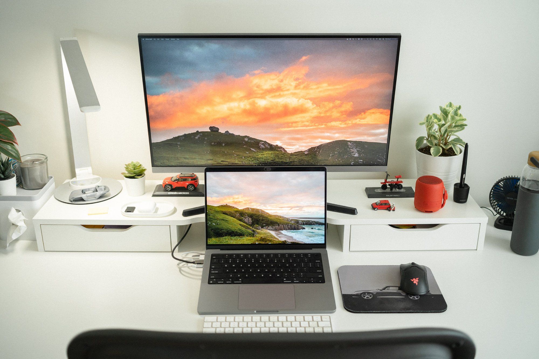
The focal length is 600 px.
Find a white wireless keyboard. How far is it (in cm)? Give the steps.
Pixel: (266, 324)
Edge pixels: (204, 324), (330, 323)
Size in the image = √((330 − 204)² + (324 − 323)²) = 126 px
Physical size ≈ 26.9 cm
Depth = focal length × physical size / size in the image = 600 × 26.9 / 126 = 128.1 cm
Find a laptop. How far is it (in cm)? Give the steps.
Pixel: (265, 241)
Edge pixels: (265, 167), (265, 312)
Size in the image = 312 − 167 = 145 px
Physical size ≈ 35.6 cm
Depth = focal length × physical size / size in the image = 600 × 35.6 / 145 = 147.3 cm
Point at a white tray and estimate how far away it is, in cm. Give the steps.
Pixel: (158, 212)
Edge pixels: (119, 210), (175, 208)
Size in the image = √((175 − 119)² + (210 − 208)²) = 56 px
Physical size ≈ 14.3 cm
Depth = focal length × physical size / size in the image = 600 × 14.3 / 56 = 153.2 cm
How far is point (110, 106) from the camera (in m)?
1.678
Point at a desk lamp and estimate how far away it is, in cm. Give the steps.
Pixel: (77, 121)
Edge pixels: (72, 37), (88, 202)
Size in the image = √((88 − 72)² + (202 − 37)²) = 166 px
Physical size ≈ 42.9 cm
Depth = focal length × physical size / size in the image = 600 × 42.9 / 166 = 155.1 cm
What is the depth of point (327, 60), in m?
1.469
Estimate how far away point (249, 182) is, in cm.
147.1
